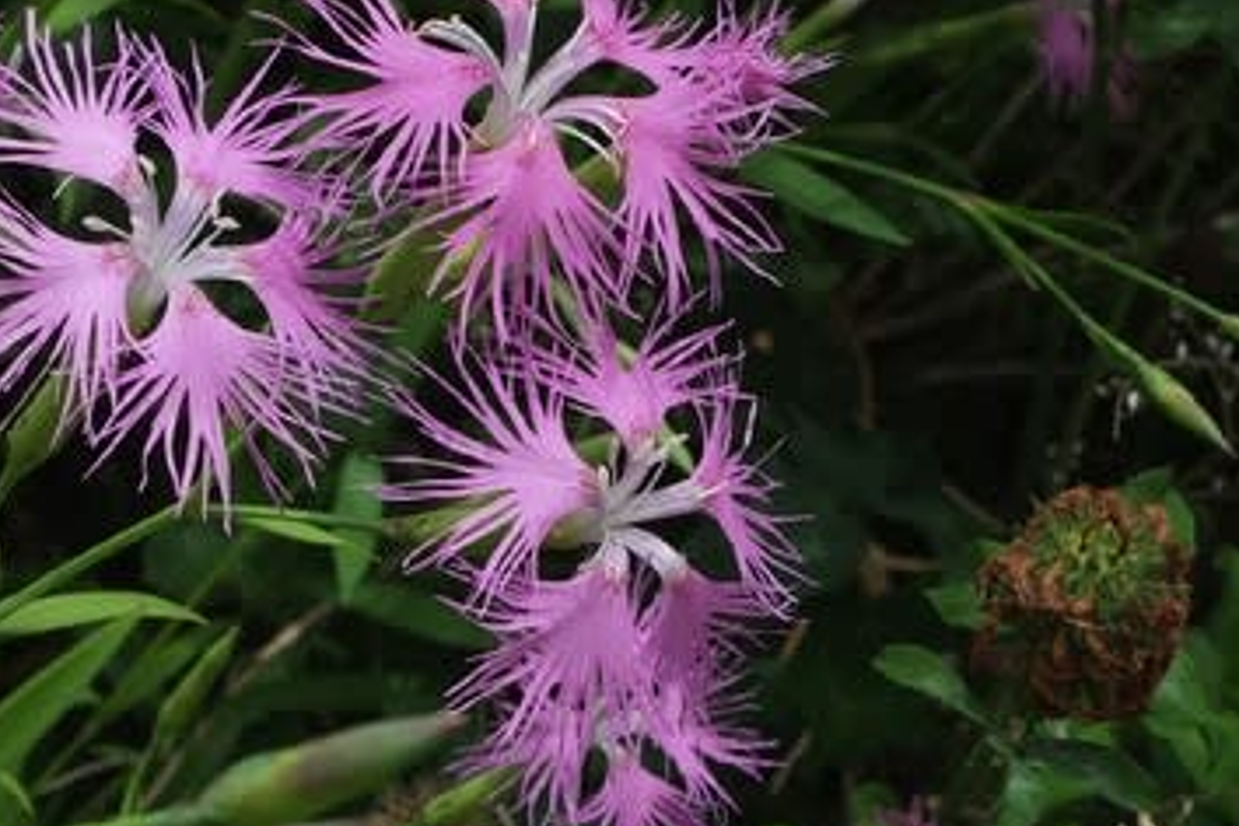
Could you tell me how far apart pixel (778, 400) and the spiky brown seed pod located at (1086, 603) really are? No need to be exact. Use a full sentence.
The 3D distance between pixel (778, 400) and the spiky brown seed pod located at (1086, 603) comes to 0.11 m.
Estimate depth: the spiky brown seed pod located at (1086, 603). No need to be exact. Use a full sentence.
The spiky brown seed pod located at (1086, 603) lies at roughly 0.49 m from the camera.
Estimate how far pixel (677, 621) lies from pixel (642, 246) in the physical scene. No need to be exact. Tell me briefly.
distance from pixel (642, 246) to pixel (677, 621) is roughly 0.05 m
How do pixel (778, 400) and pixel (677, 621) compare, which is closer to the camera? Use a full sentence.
Between pixel (677, 621) and pixel (778, 400), the nearer to the camera turns out to be pixel (677, 621).
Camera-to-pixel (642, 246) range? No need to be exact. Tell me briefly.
Pixel (642, 246) appears at a camera distance of 0.46 m.
